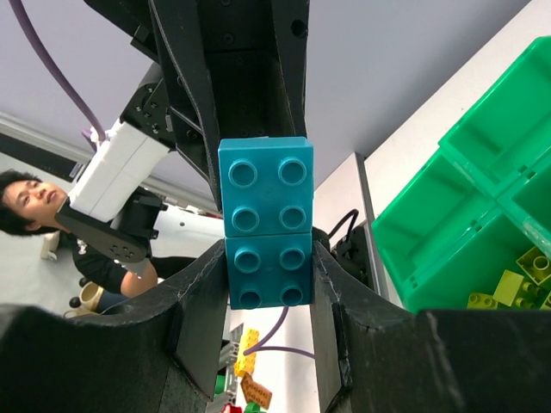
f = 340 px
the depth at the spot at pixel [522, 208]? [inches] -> 12.0 inches.
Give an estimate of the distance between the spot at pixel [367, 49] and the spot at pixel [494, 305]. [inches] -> 17.6 inches.
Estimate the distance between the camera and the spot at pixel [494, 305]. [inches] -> 13.3 inches.
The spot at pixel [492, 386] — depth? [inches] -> 1.2 inches.
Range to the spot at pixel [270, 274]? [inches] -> 4.9 inches.
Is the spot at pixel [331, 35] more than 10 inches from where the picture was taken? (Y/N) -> Y.
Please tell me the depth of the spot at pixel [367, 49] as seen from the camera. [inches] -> 22.8 inches.
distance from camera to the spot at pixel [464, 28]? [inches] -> 21.6 inches.
